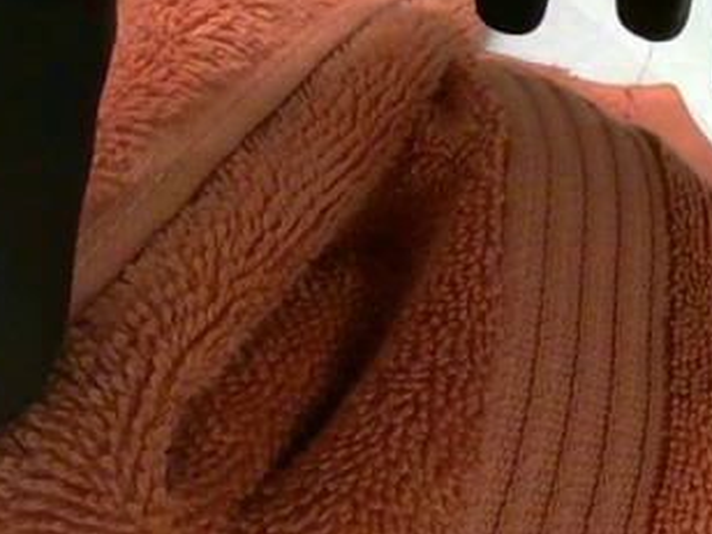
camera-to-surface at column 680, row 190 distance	13.4 centimeters.
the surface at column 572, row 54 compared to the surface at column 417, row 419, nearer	The surface at column 417, row 419.
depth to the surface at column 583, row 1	27.5 centimeters.
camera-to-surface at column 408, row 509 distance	11.5 centimeters.
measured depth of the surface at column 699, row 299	12.8 centimeters.
